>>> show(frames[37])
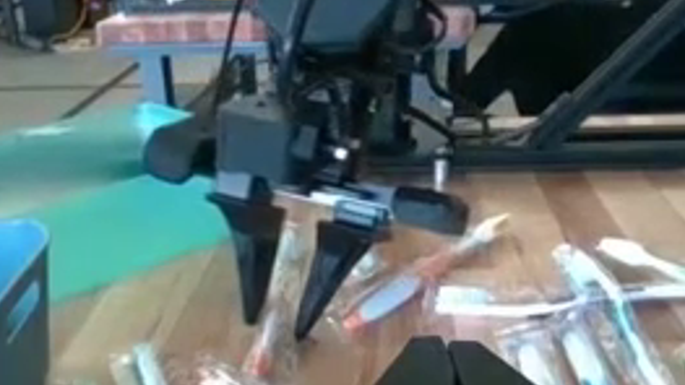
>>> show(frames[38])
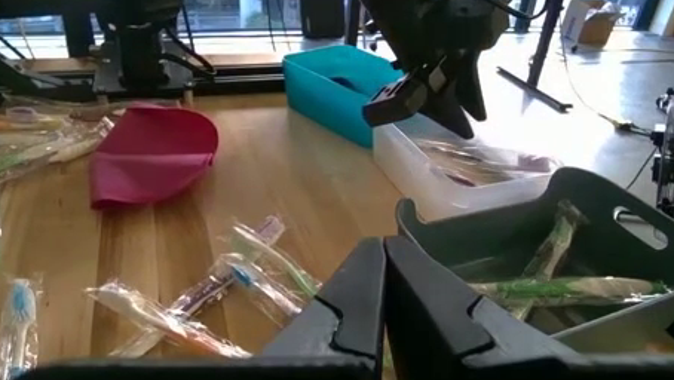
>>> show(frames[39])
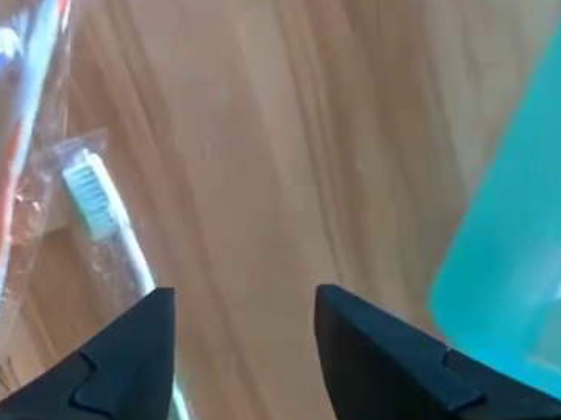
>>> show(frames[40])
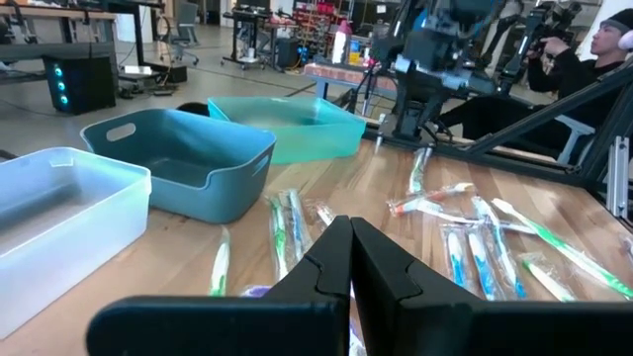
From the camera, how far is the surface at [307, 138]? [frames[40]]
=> around 55.7 cm
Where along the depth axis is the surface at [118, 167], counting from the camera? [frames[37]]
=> around 77.4 cm
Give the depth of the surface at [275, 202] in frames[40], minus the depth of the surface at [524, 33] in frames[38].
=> -354.9 cm
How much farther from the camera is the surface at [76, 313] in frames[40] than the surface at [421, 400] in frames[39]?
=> 18.0 cm
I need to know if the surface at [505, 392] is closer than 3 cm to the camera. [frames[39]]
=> no
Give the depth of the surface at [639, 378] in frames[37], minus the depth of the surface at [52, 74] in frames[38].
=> -23.1 cm
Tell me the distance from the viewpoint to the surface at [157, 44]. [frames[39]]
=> around 18.8 cm
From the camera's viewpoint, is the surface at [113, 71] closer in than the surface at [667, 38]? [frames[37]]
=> no
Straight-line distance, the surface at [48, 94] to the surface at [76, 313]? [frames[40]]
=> around 417.7 cm
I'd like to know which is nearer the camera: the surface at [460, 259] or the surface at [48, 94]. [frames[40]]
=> the surface at [460, 259]
